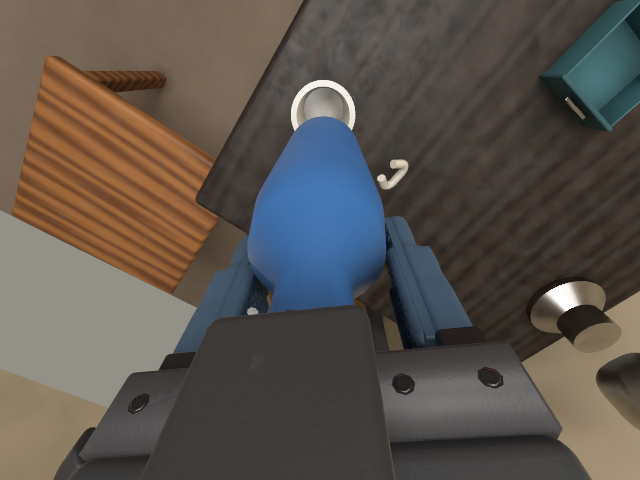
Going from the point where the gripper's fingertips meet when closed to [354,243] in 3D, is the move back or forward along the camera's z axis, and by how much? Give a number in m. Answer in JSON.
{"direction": "back", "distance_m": 0.056}

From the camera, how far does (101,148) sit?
0.848 metres

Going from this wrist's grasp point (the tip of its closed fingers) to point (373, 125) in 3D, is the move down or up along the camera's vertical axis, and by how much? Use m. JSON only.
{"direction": "up", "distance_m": 0.231}

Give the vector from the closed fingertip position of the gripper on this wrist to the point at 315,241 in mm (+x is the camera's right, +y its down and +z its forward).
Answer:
(-4, -4, -60)

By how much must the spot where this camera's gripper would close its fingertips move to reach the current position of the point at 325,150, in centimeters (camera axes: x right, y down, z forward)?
(0.0, -4.7, -1.6)

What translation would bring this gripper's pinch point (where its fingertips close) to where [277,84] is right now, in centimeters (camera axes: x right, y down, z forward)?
(-8.2, -29.5, 39.4)

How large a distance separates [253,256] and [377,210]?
0.173ft

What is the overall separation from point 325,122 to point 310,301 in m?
0.178

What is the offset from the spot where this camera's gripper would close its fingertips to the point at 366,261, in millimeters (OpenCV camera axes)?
(14, 3, -51)

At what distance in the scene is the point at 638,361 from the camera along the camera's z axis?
56.8 cm

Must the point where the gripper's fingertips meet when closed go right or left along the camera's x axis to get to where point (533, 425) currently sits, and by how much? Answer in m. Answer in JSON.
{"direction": "right", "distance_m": 0.036}

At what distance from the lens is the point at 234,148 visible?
2.010 feet

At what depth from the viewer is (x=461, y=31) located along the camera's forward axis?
0.506 m

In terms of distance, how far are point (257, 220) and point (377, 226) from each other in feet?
0.149

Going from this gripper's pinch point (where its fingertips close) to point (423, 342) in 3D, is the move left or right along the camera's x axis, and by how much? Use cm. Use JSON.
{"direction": "right", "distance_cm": 2.8}

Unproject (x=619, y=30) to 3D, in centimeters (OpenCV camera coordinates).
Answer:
(50.0, -35.0, 49.4)

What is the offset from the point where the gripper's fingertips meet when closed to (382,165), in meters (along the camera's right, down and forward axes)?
(0.129, -0.161, 0.464)

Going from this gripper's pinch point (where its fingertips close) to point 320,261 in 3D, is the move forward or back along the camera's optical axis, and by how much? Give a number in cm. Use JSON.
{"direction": "back", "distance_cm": 6.5}

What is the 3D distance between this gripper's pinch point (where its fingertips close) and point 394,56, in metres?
0.512

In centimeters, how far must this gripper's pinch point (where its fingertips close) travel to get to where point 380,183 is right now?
42.5
